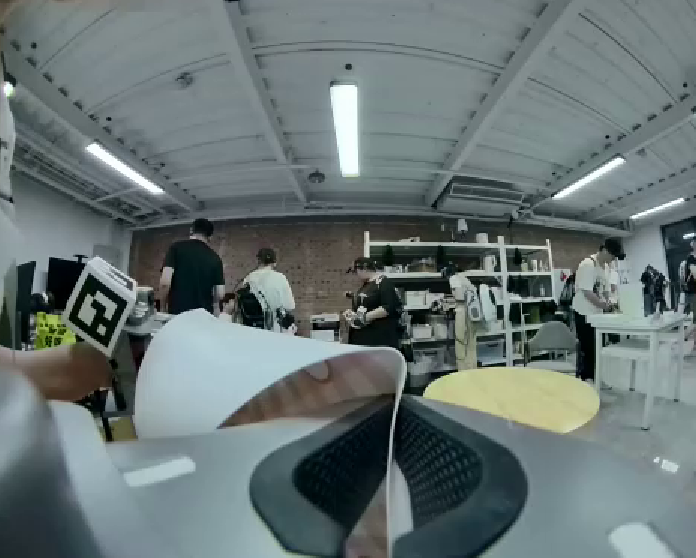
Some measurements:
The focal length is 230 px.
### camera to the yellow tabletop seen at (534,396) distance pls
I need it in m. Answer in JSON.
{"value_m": 0.530}

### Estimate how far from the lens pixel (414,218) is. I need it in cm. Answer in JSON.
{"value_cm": 350.2}

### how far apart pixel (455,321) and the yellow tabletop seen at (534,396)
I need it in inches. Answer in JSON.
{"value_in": 71.6}

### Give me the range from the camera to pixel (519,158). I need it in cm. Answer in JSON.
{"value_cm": 219.5}

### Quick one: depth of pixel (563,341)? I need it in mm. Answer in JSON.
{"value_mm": 1414}

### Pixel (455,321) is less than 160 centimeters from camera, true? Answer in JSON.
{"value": false}

